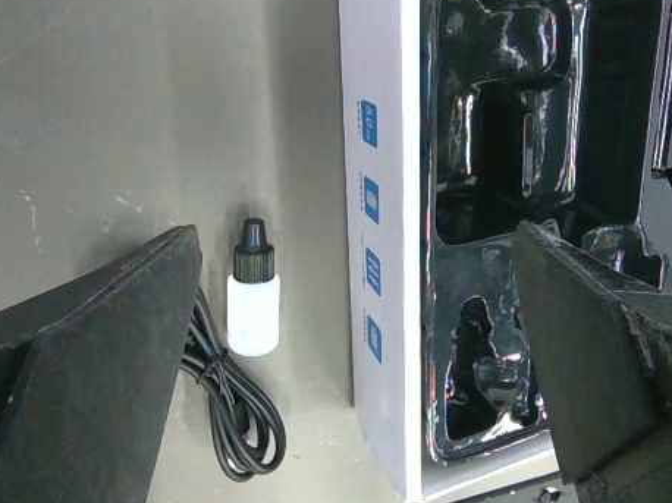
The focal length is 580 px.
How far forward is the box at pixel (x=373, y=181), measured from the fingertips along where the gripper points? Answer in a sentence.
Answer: Measured along the approach axis, the fingertips are short of the box at pixel (x=373, y=181) by 5 cm.
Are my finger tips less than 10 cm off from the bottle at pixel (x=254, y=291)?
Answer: yes
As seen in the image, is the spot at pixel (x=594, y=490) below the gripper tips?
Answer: Yes.
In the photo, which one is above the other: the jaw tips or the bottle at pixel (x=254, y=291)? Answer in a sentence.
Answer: The jaw tips appear above the bottle at pixel (x=254, y=291) in the photo.
